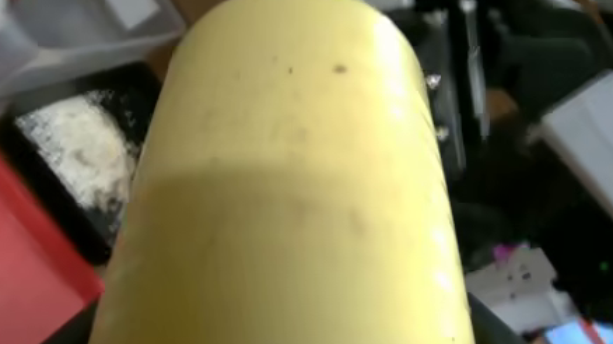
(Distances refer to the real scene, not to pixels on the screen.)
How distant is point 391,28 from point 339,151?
0.136 ft

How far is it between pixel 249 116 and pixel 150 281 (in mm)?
28

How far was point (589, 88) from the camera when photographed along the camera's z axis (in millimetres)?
278

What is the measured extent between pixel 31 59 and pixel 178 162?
36.3 cm

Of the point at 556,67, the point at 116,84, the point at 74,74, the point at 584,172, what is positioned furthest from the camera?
the point at 116,84

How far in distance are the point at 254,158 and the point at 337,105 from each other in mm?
18

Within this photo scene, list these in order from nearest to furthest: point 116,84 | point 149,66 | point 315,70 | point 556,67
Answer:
point 315,70 < point 556,67 < point 116,84 < point 149,66

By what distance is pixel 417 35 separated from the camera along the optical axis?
0.516 ft

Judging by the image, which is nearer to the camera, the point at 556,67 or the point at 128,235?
the point at 128,235

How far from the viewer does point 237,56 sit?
81mm

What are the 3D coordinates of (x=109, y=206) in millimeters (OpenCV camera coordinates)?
(-211, 37, 481)

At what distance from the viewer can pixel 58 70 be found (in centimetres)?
41.9

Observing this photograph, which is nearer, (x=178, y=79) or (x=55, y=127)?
(x=178, y=79)

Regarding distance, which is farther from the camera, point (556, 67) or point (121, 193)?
point (121, 193)

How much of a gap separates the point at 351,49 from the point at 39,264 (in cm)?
39.4

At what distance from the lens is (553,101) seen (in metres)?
0.275

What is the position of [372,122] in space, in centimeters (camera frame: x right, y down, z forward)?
(1.1, -0.8, 7.6)

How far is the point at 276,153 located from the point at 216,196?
0.036ft

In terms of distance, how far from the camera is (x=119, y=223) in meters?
0.484

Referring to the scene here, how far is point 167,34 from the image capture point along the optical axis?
0.575 metres

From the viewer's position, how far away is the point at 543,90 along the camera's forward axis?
266 millimetres

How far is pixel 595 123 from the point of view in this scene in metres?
0.301

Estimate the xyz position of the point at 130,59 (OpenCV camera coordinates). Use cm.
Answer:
(-22.8, -14.6, 57.1)
